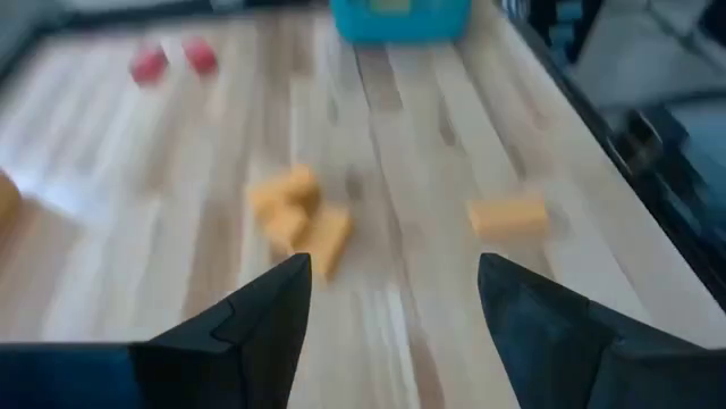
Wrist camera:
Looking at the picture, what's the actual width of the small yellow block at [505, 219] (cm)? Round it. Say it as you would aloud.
three centimetres
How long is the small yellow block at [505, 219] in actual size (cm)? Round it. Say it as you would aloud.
six centimetres
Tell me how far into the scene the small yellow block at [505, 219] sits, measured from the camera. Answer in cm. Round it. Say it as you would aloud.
thirty-one centimetres
